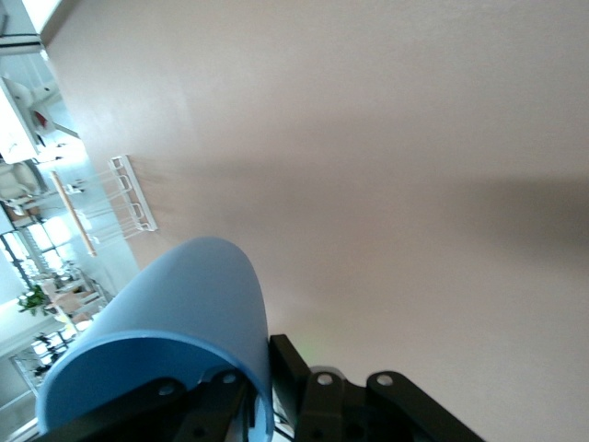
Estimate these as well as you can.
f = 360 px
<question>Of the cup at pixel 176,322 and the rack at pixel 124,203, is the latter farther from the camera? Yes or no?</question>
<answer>yes</answer>
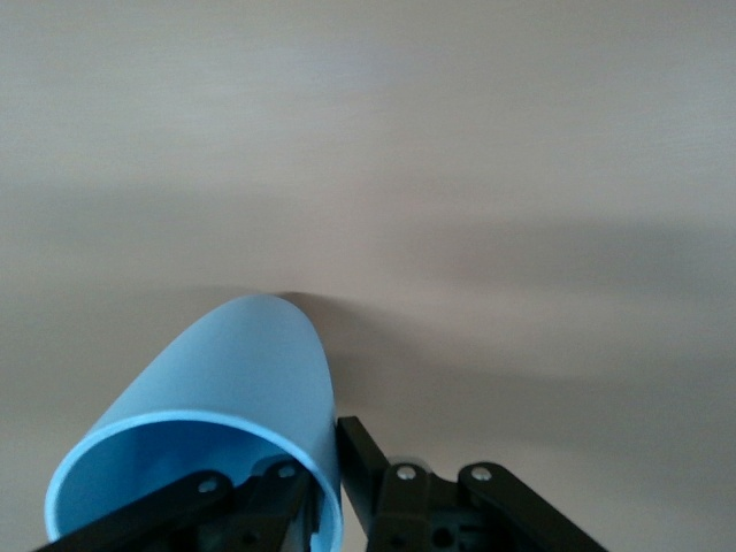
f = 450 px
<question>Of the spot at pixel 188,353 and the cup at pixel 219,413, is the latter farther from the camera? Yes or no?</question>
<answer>no</answer>
